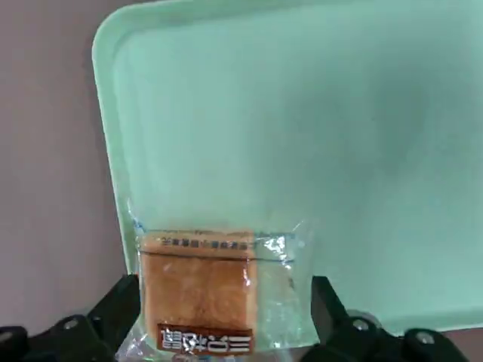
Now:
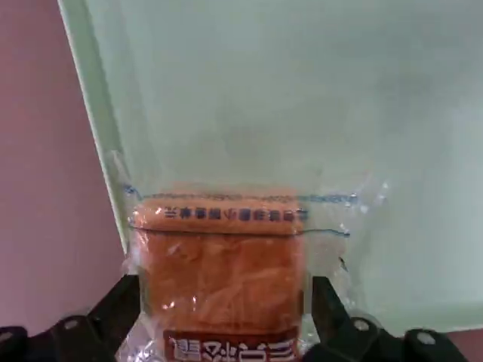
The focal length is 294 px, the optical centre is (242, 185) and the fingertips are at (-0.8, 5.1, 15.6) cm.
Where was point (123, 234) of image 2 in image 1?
[126, 245]
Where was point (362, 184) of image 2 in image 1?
[297, 225]
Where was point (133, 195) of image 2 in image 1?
[141, 229]
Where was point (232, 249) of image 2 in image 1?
[207, 268]
